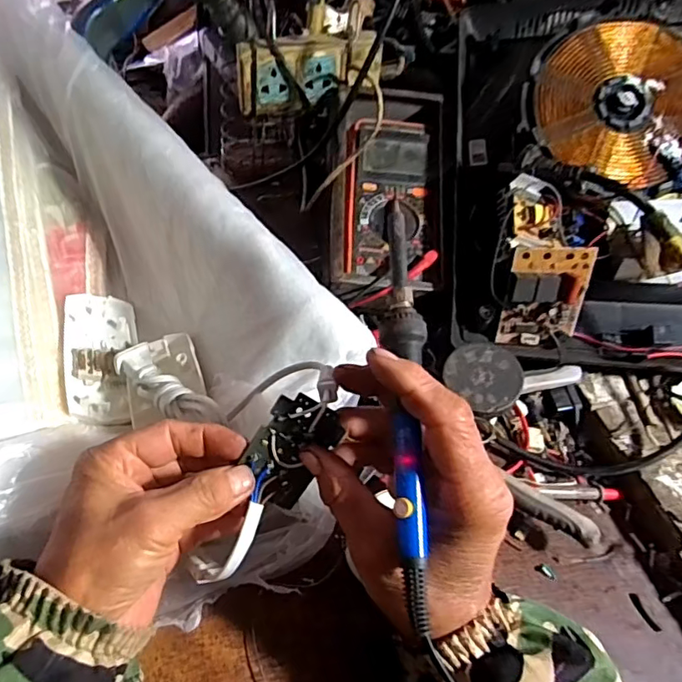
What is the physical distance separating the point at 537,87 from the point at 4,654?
0.57 metres

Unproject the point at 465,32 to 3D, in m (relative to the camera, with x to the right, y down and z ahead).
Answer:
(0.110, -0.289, 0.608)

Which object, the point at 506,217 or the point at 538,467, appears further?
the point at 506,217

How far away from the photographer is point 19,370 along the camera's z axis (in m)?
0.33

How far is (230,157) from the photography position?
63.9 centimetres

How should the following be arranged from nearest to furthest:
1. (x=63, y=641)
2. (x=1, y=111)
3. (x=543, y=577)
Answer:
(x=63, y=641) < (x=543, y=577) < (x=1, y=111)

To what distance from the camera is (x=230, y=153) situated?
0.65 meters

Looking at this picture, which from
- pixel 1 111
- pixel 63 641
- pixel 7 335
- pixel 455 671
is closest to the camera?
pixel 63 641

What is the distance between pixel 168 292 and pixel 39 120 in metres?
0.21

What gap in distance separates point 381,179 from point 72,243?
11.11 inches

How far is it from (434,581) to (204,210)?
10.71 inches

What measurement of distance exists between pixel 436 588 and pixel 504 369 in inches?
8.56

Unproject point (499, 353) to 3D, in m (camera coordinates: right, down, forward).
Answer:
(0.115, 0.015, 0.436)

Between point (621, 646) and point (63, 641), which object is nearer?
point (63, 641)

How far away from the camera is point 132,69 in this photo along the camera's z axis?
5.993 ft

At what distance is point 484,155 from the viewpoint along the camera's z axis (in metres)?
0.57

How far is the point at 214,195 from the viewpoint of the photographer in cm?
37.5

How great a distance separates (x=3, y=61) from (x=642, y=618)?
665mm

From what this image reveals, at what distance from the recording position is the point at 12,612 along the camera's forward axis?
192mm

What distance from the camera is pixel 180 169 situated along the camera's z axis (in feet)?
1.25

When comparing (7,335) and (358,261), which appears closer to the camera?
(7,335)

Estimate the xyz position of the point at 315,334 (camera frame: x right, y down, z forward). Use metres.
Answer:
(-0.019, -0.002, 0.333)

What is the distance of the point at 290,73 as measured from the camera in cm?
54.6
